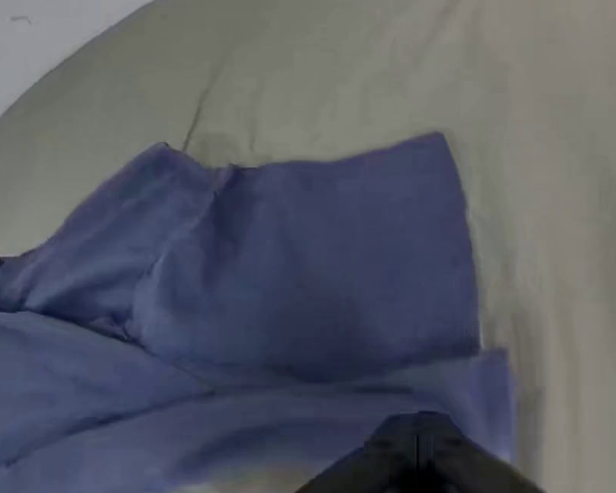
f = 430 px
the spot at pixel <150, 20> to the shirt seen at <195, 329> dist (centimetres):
72.9
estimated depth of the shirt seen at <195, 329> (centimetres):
25.0
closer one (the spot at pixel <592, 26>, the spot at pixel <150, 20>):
spot at pixel <592, 26>
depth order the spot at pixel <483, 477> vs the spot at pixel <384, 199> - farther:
spot at pixel <384, 199>
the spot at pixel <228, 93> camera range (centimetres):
41.2
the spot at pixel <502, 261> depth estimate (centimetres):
20.3
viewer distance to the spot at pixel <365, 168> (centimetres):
27.5
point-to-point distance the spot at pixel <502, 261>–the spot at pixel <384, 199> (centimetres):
8.2
